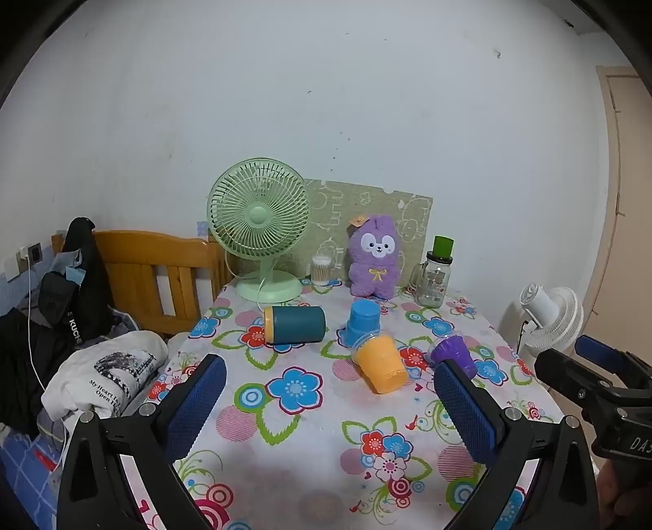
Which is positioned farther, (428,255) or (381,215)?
(381,215)

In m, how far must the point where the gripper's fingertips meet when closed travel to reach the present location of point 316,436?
0.211

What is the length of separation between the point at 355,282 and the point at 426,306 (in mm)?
203

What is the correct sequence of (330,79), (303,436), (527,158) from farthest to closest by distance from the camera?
(527,158)
(330,79)
(303,436)

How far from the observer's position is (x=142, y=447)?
0.045m

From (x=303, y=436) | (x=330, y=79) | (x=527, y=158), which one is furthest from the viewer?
(x=527, y=158)

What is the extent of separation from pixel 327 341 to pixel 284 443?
0.761ft

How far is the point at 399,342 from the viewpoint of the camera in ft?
1.572

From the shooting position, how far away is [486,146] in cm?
58.8

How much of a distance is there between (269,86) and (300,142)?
19.9 centimetres

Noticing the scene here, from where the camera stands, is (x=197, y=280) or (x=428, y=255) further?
(x=197, y=280)

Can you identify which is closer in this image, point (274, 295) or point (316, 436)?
point (316, 436)

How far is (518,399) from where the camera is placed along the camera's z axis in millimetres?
318

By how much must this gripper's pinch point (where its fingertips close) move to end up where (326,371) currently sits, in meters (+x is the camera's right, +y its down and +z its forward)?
(-0.003, 0.105, 0.259)

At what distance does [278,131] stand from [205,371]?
0.664 metres

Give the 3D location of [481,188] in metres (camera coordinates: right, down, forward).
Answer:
(0.486, -0.305, 0.646)

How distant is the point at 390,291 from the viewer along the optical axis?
652 millimetres

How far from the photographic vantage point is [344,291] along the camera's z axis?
2.230 ft

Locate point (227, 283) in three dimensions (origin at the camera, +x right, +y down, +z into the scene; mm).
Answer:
(-294, -5, 691)

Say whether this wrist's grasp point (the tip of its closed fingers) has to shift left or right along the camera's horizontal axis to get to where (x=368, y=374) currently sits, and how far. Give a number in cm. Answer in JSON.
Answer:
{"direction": "right", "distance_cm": 6.1}

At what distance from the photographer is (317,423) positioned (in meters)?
0.293

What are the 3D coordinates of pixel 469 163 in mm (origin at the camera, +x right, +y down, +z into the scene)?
(432, -372, 615)

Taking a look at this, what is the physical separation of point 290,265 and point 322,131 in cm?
39.3

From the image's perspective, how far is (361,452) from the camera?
0.834 feet

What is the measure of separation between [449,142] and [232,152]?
24.52 inches

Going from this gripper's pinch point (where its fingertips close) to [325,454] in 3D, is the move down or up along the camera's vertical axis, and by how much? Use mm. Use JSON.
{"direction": "down", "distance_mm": 167}

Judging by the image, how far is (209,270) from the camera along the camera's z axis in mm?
684
